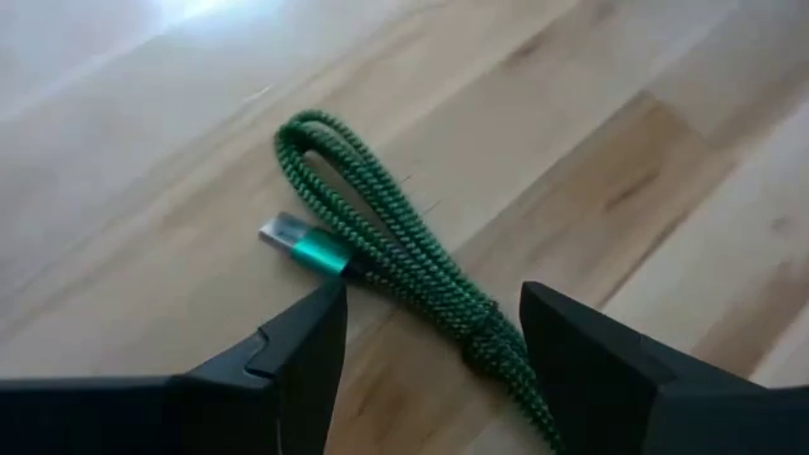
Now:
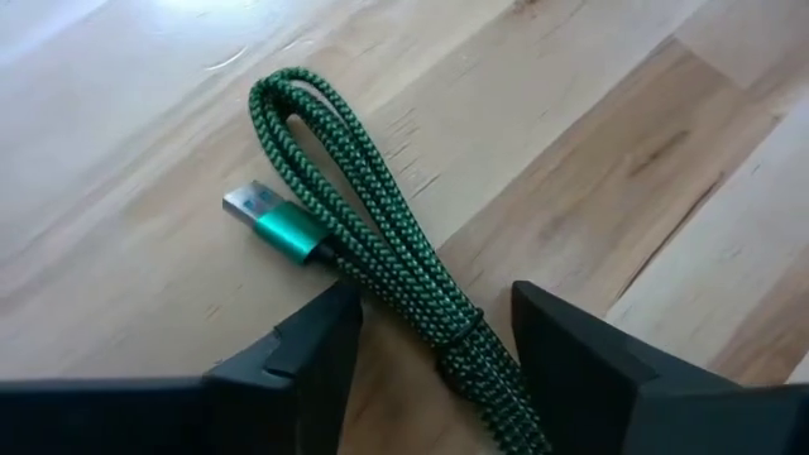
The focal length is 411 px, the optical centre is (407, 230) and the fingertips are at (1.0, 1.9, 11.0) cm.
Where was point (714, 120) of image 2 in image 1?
[680, 165]
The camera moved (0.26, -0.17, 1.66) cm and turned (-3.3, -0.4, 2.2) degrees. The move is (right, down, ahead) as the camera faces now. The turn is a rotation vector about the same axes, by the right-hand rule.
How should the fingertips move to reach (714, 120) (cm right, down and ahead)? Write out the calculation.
Match in image 1: (680, 165)
Lens distortion: small
With the camera's turn undone = (680, 165) rotated by (3.3, 0.4, -2.2) degrees = (684, 129)
Parallax in x = 684 - 714 = -30 px
Pixels from centre = 684 - 407 = 277 px
Depth = (focal length × move right - pixels from centre × move ahead) / parallax = (411 × 0.26 - 277 × 1.66) / (-30) = (106.86 - 459.82) / (-30) = -352.96 / (-30) = 11.8 cm
Right of the camera ≈ 9.0 cm
Down from the camera ≈ -3.2 cm
From the fingertips = (right, down, depth) - fingertips = (9.0, -3.2, 11.8) - (1.0, 1.9, 11.0) = (8.0, -5.1, 0.8) cm
Between the fingers? no
